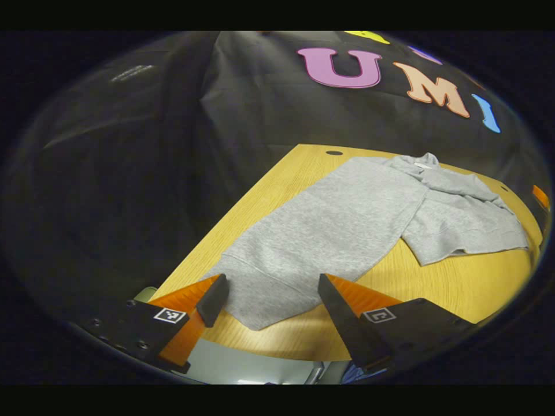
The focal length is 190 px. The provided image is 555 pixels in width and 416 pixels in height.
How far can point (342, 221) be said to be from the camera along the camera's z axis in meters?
0.24

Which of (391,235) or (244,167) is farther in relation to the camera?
(244,167)

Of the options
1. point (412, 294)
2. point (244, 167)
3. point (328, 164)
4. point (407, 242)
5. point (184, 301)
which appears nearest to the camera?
point (184, 301)

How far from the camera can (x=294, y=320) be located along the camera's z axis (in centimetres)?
12.7

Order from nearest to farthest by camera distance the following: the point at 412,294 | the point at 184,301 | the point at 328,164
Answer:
the point at 184,301 → the point at 412,294 → the point at 328,164

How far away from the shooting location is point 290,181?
0.37 m

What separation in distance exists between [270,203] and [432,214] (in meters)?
0.28

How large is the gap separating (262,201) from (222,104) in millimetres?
623

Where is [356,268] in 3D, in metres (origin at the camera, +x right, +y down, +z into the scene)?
(0.081, 0.070, 0.168)

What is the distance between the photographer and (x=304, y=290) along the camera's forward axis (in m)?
0.15

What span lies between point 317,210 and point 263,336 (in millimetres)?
197

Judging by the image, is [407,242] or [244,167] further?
[244,167]

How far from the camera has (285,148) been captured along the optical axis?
75.4cm

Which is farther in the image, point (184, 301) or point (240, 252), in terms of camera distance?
point (240, 252)

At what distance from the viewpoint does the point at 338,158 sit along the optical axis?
520 mm

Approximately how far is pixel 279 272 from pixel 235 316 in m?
0.06

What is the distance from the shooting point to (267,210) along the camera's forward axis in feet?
0.93

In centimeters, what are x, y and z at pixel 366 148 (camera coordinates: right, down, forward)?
(38.3, -29.2, 69.5)

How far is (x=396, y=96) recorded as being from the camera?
504 mm

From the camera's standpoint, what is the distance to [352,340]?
0.220ft

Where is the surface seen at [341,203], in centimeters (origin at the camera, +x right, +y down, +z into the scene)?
(10.0, -0.8, 27.4)

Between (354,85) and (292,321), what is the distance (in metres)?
0.80

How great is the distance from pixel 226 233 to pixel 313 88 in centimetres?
69.4
